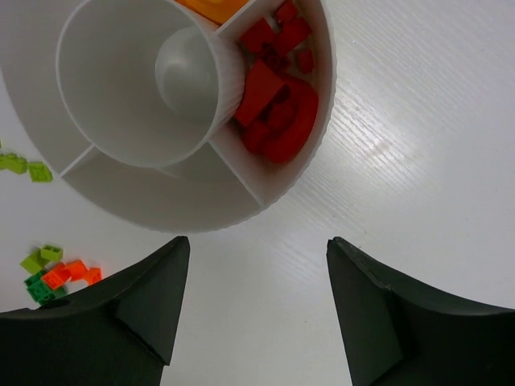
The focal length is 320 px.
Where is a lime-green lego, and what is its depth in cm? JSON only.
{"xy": [40, 173], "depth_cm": 25.8}
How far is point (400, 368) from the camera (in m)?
0.07
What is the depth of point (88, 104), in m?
0.13
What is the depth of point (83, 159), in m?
0.15
